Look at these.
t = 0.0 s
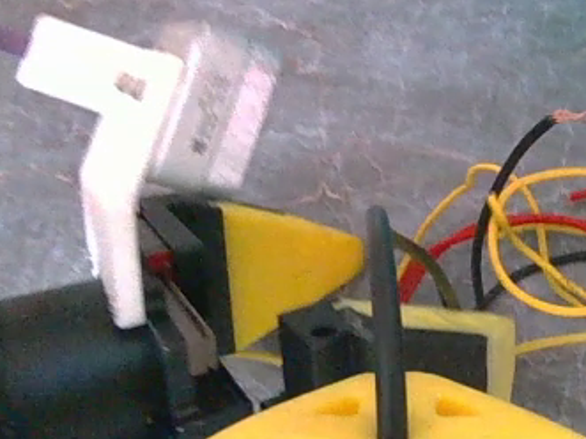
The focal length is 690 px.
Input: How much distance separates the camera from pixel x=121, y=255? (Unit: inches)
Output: 7.0 in
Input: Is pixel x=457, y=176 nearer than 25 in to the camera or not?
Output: yes
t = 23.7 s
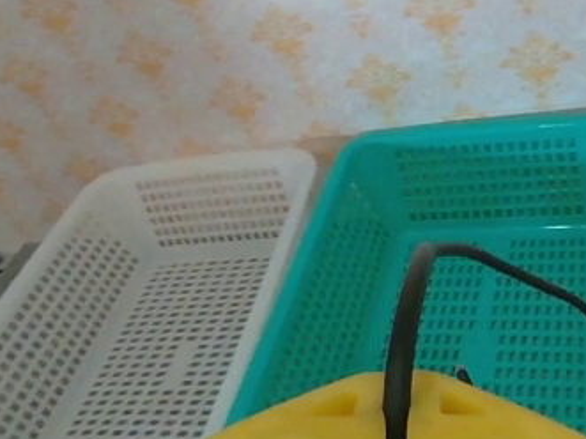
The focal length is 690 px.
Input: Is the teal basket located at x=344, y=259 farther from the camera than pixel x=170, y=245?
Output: no
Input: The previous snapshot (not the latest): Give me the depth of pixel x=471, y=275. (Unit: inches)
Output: 10.5 in
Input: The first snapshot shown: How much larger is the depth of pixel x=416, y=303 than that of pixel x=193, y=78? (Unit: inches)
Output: 4.1 in
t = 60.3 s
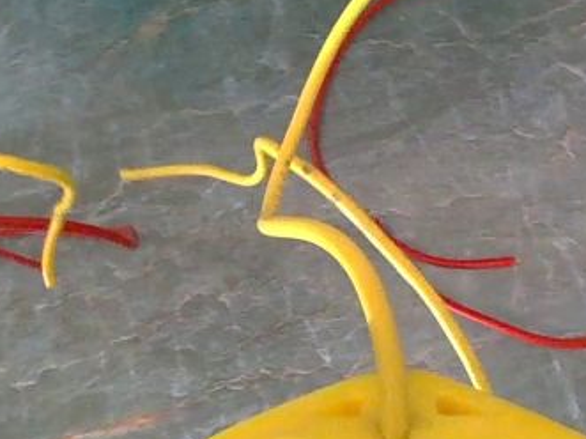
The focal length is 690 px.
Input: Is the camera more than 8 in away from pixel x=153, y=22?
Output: yes
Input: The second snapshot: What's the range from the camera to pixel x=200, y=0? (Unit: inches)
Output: 23.8 in
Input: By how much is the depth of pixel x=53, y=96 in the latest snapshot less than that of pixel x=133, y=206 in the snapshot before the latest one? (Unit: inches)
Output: 16.9 in
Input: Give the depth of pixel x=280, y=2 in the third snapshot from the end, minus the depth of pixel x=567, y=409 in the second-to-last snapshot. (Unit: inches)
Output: -5.2 in
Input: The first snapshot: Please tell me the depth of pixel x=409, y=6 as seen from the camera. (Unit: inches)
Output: 12.7 in
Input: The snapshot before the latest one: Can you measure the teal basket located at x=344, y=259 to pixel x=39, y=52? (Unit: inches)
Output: 14.3 in
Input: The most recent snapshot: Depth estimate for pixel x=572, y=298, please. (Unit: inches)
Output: 9.2 in
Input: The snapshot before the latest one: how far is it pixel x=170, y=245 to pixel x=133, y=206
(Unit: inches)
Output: 2.3 in
